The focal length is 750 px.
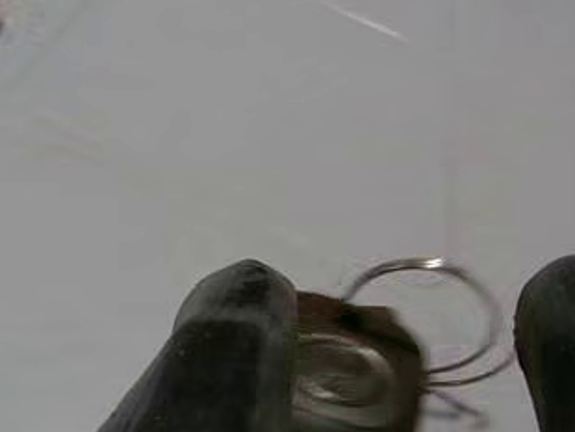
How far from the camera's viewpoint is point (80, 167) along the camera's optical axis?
0.165 m

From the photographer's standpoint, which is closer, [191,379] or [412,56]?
[191,379]

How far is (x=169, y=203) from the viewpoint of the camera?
164 millimetres

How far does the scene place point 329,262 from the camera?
163 millimetres

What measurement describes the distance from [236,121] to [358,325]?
0.246 ft

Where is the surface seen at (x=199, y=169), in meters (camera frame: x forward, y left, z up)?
(0.175, 0.020, 0.011)

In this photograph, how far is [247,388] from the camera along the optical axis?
70 mm

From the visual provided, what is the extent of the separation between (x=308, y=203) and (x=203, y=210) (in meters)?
0.026

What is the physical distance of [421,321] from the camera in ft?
0.516

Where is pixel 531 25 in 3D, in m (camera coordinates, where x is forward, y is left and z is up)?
(0.290, -0.096, 0.075)

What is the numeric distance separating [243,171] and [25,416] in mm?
79

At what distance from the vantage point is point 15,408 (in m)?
0.120

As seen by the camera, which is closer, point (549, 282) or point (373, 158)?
point (549, 282)

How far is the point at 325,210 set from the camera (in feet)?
0.575

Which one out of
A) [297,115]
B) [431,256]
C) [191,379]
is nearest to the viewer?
[191,379]

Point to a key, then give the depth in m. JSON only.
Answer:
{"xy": [351, 395], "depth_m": 0.125}

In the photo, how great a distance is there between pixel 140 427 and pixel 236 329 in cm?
1.6

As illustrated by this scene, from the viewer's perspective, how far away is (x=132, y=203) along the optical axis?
0.161 metres
